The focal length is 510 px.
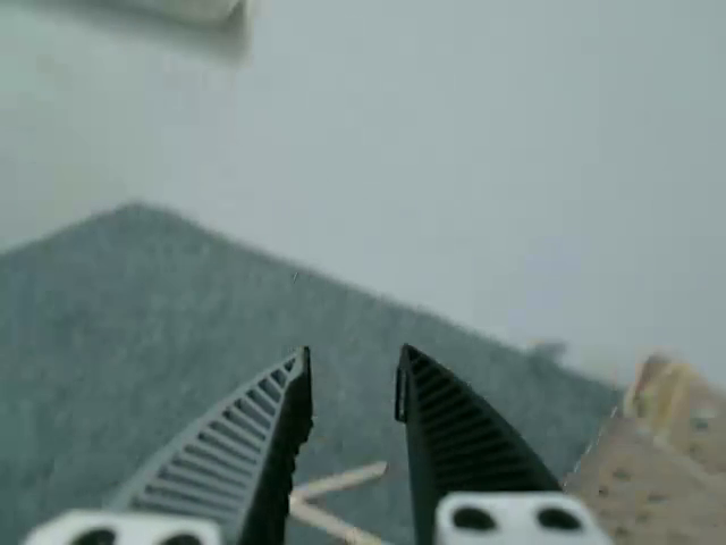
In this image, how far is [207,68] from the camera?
0.544 m

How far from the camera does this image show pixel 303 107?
1.727 ft

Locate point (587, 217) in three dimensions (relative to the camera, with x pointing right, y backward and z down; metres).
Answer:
(0.208, -0.475, -0.055)

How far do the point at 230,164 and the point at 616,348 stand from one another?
46.0 cm

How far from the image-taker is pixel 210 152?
591 millimetres

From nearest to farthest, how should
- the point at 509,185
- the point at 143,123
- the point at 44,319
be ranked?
1. the point at 44,319
2. the point at 509,185
3. the point at 143,123

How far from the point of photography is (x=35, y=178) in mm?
707

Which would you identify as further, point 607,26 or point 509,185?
point 509,185

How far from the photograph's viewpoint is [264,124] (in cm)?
55.1

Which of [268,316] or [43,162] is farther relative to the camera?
[43,162]

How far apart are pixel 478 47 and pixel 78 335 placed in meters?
0.395

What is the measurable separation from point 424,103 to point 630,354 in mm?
322

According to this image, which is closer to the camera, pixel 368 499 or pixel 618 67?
pixel 368 499

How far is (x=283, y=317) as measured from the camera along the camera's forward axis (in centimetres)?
45.3

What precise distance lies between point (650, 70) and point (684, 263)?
174 millimetres

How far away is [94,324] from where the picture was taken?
0.395m

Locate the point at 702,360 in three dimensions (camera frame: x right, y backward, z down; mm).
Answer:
(328, -495, 81)

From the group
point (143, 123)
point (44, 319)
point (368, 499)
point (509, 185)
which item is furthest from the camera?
point (143, 123)

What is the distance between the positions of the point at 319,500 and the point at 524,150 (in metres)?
0.342

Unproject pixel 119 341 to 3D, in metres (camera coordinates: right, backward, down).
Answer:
(-0.183, -0.388, 0.049)

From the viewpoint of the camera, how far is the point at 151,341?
1.301 ft

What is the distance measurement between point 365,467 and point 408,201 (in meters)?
0.286

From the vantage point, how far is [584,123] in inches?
17.24
